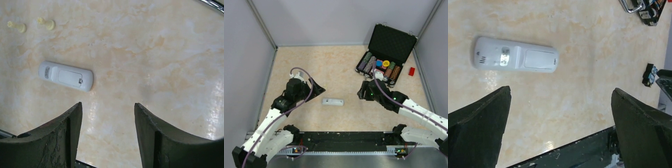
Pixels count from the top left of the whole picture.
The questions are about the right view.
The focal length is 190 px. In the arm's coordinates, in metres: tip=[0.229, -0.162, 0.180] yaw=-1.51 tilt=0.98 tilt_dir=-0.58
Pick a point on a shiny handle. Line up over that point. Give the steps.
Shiny handle: at (622, 0)
Spot straight below the gripper: (484, 70)
Offset right in the image ≈ 0.340 m
Offset up in the image ≈ 0.139 m
Image right, in the arm's axes = (cos(yaw), sin(yaw)) = (cos(-1.51), sin(-1.51)) = (0.061, -0.998)
Image up, in the arm's axes = (-sin(yaw), cos(yaw)) = (0.998, 0.061)
Move = offset right × image right + offset up × image up = 0.340 × (0.061, -0.998) + 0.139 × (0.998, 0.061) = (0.159, -0.331) m
New position = tip + move = (0.229, -0.162) + (0.159, -0.331) = (0.388, -0.493) m
Distance to move = √(0.159² + (-0.331)²) = 0.367 m
Lined up before moving (within 0.02 m)? 0.367 ≥ 0.02, so no
